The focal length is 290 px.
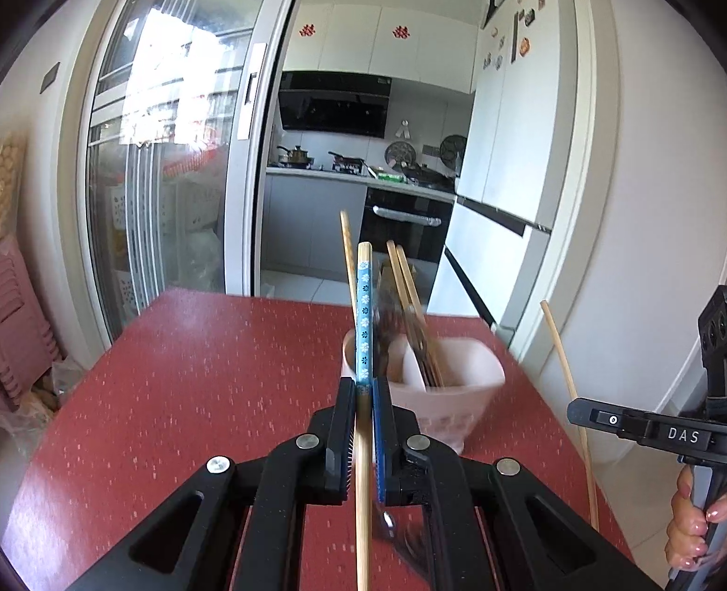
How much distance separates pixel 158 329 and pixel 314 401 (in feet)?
1.048

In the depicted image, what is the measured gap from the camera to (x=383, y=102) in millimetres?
1828

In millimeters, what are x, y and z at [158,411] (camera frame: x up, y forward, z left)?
(-141, 272, 258)

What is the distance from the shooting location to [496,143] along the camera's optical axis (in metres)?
0.835

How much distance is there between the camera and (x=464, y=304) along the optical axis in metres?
1.002

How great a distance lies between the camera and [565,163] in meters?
0.495

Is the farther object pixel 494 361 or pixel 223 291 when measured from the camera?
pixel 223 291

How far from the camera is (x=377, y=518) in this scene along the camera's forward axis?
214 millimetres

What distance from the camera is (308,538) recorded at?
0.186 m

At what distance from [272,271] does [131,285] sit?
141.0 centimetres

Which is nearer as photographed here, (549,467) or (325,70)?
(549,467)

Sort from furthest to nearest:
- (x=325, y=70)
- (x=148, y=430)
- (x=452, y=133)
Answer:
(x=452, y=133) > (x=325, y=70) > (x=148, y=430)

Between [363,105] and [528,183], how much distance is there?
1797mm

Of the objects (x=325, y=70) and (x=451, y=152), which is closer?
(x=325, y=70)

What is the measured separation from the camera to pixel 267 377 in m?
0.376

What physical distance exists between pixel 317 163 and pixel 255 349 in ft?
6.692

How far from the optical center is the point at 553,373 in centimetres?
55.1

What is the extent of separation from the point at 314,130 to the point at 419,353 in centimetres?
233.8

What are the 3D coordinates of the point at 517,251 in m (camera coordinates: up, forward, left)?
(0.113, 0.643, -0.384)

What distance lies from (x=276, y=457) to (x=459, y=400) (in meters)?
0.205

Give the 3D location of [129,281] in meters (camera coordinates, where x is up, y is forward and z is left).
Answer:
(0.058, 0.702, 0.754)

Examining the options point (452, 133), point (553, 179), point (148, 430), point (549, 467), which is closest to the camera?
point (148, 430)

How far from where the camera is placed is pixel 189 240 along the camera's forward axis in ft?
2.133
